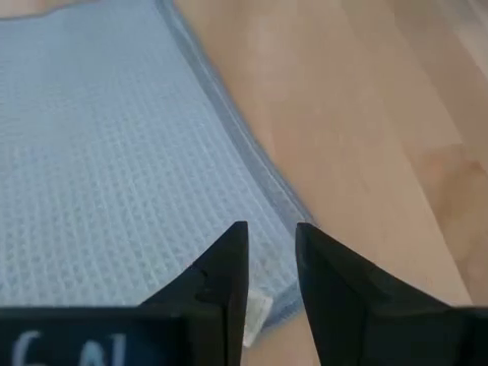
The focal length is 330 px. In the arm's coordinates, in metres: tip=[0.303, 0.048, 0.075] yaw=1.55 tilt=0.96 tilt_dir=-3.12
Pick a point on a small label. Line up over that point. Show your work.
Small label: pixel (260, 303)
Going straight down, the gripper lands at: (275, 304)
Error right in the picture ≈ -0.008 m
Error up in the picture ≈ 0.001 m
Picture right, in the arm's axes = (cos(yaw), sin(yaw)) = (cos(1.55), sin(1.55)) = (0.021, 1.000)
Picture up, in the arm's axes = (-sin(yaw), cos(yaw)) = (-1.000, 0.021)
Move = error right × picture right + error up × picture up = -0.008 × (0.021, 1.000) + 0.001 × (-1.000, 0.021) = (-0.001, -0.008) m
New position = tip + move = (0.303, 0.048) + (-0.001, -0.008) = (0.302, 0.040) m
Distance to move = √((-0.001)² + (-0.008)²) = 0.008 m
Already lined up (within 0.02 m)? 0.008 < 0.02, so yes
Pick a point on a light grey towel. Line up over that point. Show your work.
Light grey towel: pixel (111, 167)
Going straight down, the gripper lands at: (275, 304)
Error right in the picture ≈ -0.112 m
Error up in the picture ≈ 0.093 m
Picture right, in the arm's axes = (cos(yaw), sin(yaw)) = (cos(1.55), sin(1.55)) = (0.021, 1.000)
Picture up, in the arm's axes = (-sin(yaw), cos(yaw)) = (-1.000, 0.021)
Move = error right × picture right + error up × picture up = -0.112 × (0.021, 1.000) + 0.093 × (-1.000, 0.021) = (-0.095, -0.110) m
New position = tip + move = (0.303, 0.048) + (-0.095, -0.110) = (0.208, -0.062) m
Distance to move = √((-0.095)² + (-0.110)²) = 0.145 m
Already lined up (within 0.02 m)? 0.145 ≥ 0.02, so no
